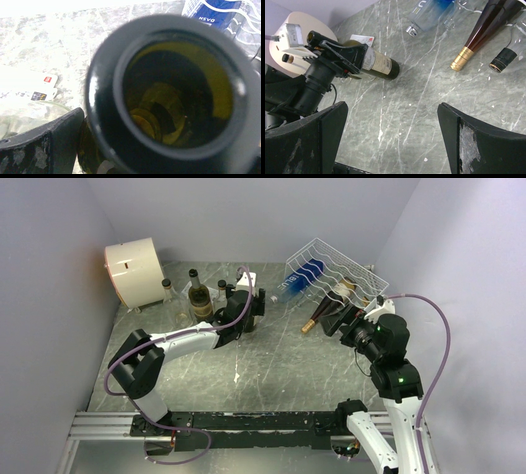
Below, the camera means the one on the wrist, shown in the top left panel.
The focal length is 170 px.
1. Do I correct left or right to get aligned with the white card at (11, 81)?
left
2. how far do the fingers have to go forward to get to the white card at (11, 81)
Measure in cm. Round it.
15 cm
